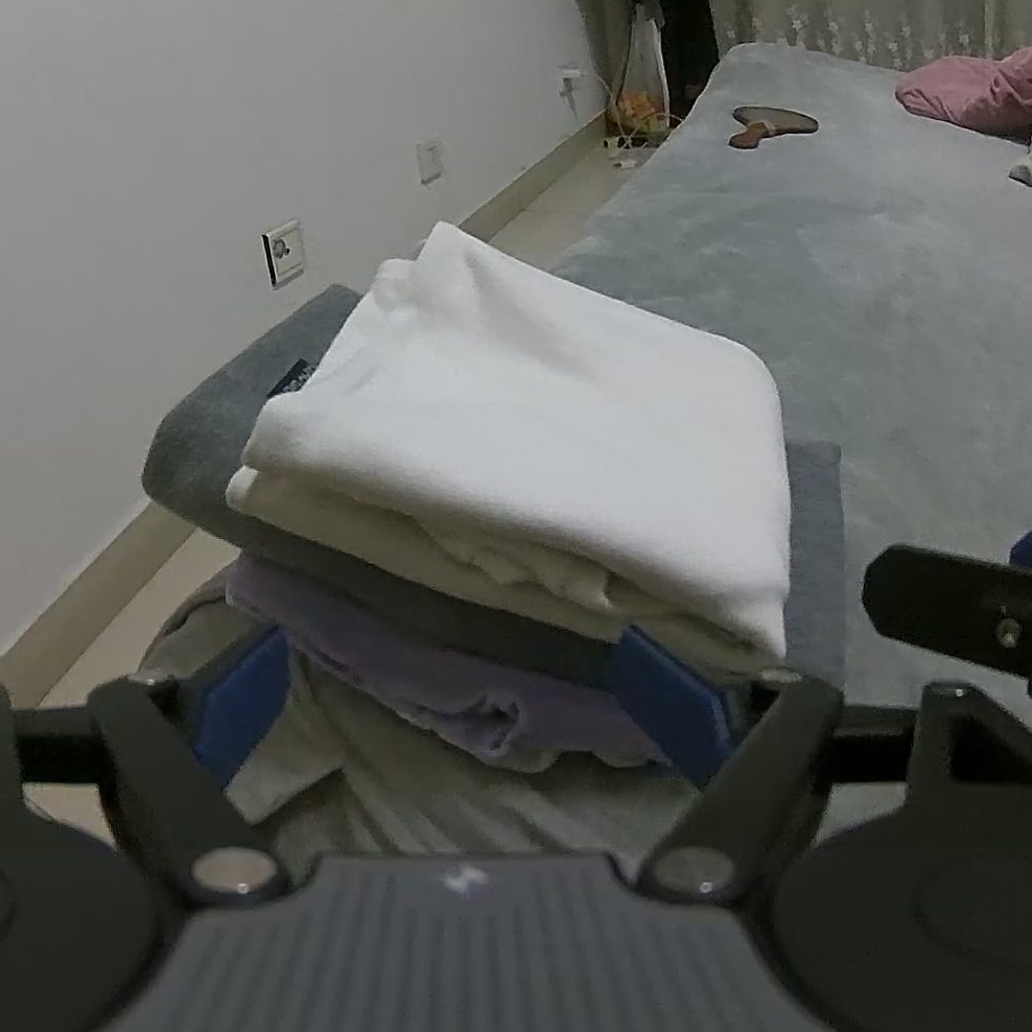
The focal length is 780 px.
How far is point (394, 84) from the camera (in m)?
1.438
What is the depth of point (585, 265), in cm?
59.9
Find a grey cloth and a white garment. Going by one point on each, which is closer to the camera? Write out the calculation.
Grey cloth: pixel (193, 461), depth ≈ 27.4 cm
White garment: pixel (507, 438), depth ≈ 24.5 cm
Compare the depths: 24.5 < 27.4
Closer: white garment
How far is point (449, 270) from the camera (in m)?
0.324
